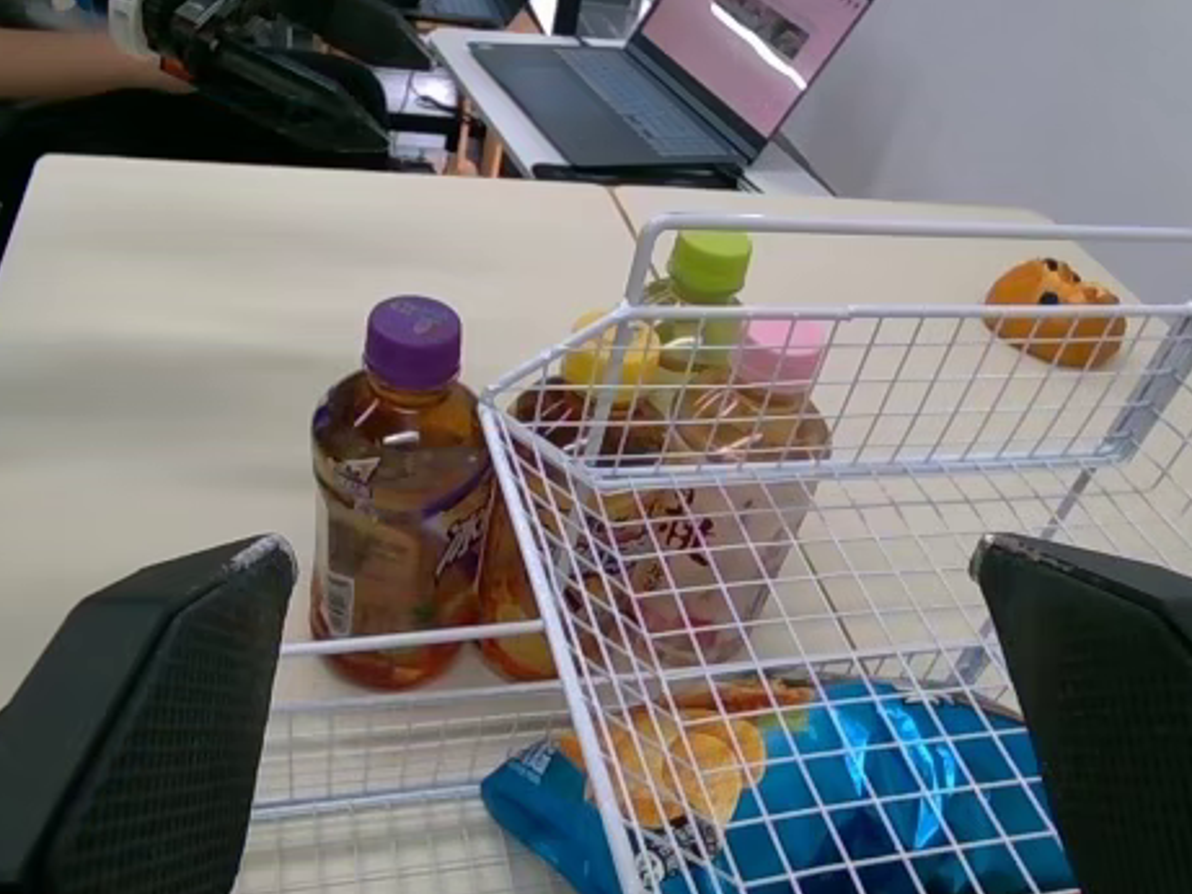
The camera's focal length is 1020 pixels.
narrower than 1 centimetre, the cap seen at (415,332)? no
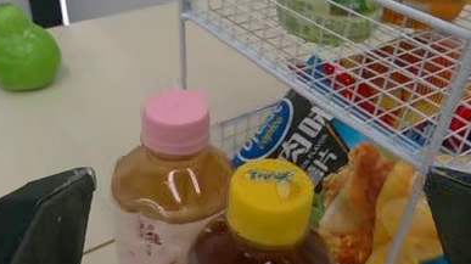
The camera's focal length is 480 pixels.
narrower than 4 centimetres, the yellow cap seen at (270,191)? yes
